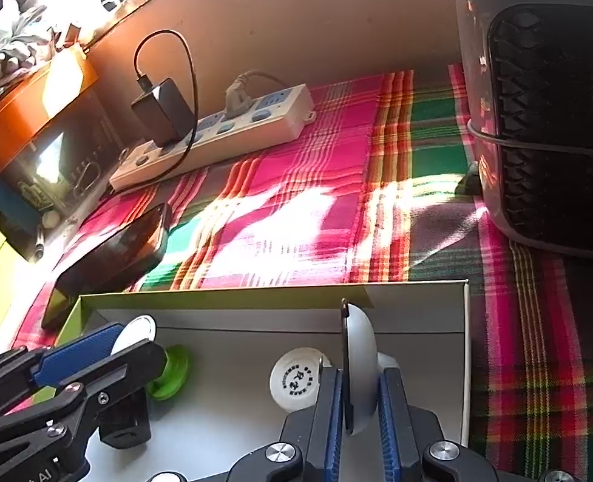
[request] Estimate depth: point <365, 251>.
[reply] The estimated depth of point <365, 251> from the camera is 194 millimeters.
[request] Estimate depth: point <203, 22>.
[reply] The estimated depth of point <203, 22> from the camera is 420 millimeters.
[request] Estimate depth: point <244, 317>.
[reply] The estimated depth of point <244, 317> from the camera is 173 millimeters.
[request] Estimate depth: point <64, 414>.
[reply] The estimated depth of point <64, 414> from the camera is 106 millimeters.
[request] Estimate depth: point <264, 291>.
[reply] The estimated depth of point <264, 291> from the camera is 152 millimeters.
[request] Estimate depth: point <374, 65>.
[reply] The estimated depth of point <374, 65> from the camera is 393 millimeters.
